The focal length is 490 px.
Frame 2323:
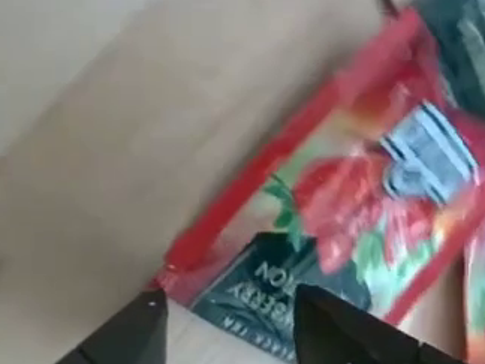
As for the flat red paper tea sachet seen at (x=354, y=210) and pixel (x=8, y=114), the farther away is the flat red paper tea sachet seen at (x=354, y=210).
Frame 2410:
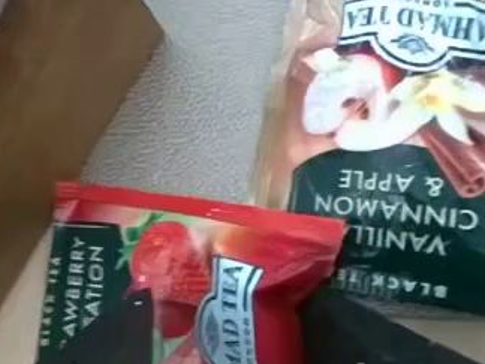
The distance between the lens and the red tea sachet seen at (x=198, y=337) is 9.2 centimeters.
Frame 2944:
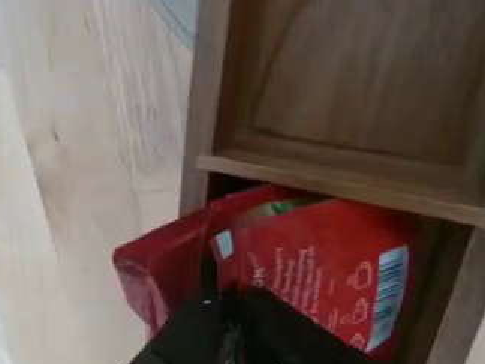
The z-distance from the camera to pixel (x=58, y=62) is 17.8 centimeters.
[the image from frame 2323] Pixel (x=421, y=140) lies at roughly 11.6 centimeters from the camera.
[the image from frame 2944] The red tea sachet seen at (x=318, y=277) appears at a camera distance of 11.8 centimeters.
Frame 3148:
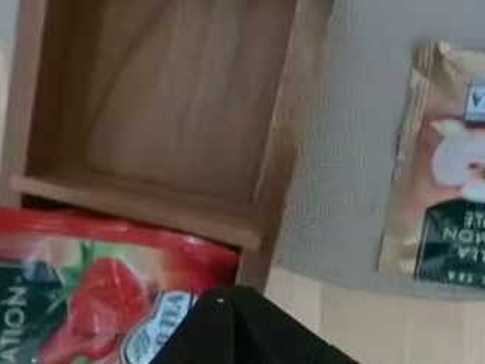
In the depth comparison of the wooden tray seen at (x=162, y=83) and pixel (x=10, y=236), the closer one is pixel (x=10, y=236).
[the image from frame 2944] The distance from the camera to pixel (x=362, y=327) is 12.8 centimeters.
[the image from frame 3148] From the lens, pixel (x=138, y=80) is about 15.6 centimeters away.
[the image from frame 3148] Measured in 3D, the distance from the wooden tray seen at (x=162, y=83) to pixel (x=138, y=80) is 0.8 centimeters.
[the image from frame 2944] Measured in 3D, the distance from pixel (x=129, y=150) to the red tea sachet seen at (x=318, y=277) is 9.4 centimeters.
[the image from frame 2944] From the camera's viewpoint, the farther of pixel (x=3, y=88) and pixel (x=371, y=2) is pixel (x=3, y=88).
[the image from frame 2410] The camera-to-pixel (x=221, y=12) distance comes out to 11.9 centimeters.
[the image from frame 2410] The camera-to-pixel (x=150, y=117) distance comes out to 11.8 centimeters.
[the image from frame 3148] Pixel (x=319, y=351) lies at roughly 7.3 centimeters from the camera.
